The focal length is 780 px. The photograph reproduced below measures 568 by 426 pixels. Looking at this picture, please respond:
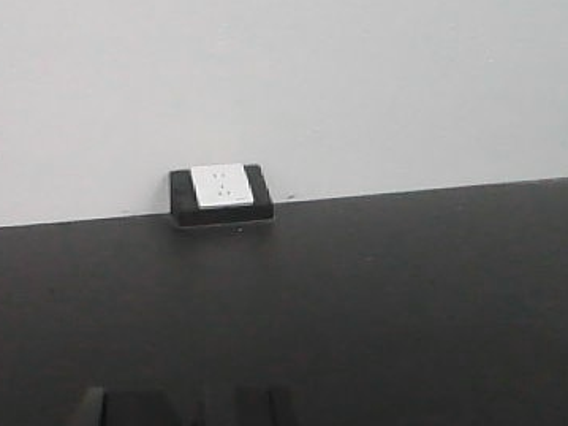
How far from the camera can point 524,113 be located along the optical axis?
1343mm

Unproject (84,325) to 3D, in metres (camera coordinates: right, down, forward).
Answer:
(-0.202, 0.115, 0.774)

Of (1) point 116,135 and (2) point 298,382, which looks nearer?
(2) point 298,382

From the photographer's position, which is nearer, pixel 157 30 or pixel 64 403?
pixel 64 403

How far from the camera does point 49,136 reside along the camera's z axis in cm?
111.3

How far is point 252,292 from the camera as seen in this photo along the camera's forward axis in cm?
87.1

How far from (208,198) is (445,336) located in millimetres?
479

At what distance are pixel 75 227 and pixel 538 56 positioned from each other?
30.87 inches

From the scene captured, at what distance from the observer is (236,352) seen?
0.72m

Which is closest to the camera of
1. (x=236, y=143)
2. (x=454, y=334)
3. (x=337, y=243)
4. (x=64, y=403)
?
(x=64, y=403)

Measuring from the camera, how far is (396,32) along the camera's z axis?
124.2cm

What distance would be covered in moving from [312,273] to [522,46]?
0.61 meters

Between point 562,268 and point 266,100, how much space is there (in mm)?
488

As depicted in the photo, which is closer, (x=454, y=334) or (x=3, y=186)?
(x=454, y=334)

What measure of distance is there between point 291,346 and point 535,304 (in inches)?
10.83

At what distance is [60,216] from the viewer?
3.755 feet

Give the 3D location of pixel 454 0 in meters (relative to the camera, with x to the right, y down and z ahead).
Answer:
(0.258, -0.324, 1.260)

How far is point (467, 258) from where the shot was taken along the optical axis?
3.235ft

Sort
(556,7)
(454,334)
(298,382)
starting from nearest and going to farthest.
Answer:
1. (298,382)
2. (454,334)
3. (556,7)

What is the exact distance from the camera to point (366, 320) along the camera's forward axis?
797 millimetres

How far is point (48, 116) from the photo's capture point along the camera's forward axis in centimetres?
110.6

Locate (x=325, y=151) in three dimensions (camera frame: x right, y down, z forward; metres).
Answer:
(0.064, -0.097, 1.252)

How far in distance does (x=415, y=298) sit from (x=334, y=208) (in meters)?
0.37
